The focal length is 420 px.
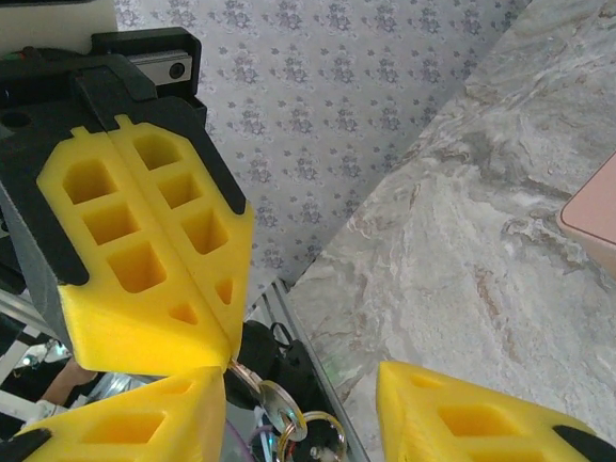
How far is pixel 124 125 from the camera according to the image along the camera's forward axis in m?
0.10

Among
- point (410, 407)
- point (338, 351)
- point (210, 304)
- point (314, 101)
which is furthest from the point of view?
point (314, 101)

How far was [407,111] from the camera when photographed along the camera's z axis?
0.79 m

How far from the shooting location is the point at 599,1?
0.57 metres

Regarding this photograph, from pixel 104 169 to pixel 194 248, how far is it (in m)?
0.03

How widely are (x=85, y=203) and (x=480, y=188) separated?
0.51 metres

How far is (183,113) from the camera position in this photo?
0.12m

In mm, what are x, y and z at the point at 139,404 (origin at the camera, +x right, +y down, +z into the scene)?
(-30, 31, 72)

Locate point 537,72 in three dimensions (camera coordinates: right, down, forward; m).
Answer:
(0.318, -0.220, 0.578)

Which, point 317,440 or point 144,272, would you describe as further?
point 317,440

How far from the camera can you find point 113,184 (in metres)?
0.10

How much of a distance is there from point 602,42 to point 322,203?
18.80 inches

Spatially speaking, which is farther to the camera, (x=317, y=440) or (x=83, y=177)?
(x=317, y=440)

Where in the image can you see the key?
(272, 401)

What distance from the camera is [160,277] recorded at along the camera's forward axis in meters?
0.10

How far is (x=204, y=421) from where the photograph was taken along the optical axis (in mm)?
77

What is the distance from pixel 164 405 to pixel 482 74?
29.60 inches

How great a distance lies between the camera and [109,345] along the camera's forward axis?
94 millimetres
